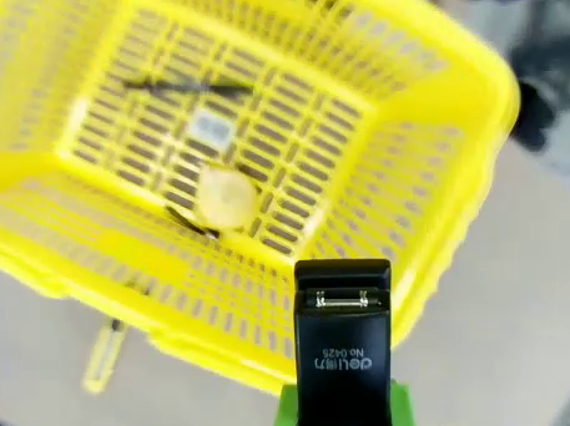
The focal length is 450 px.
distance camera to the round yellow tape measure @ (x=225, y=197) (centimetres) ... 40.2
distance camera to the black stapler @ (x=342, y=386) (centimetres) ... 12.1
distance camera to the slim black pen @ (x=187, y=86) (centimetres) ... 38.5
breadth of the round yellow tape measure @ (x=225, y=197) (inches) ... 2.3
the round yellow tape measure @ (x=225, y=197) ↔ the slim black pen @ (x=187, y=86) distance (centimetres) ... 11.4
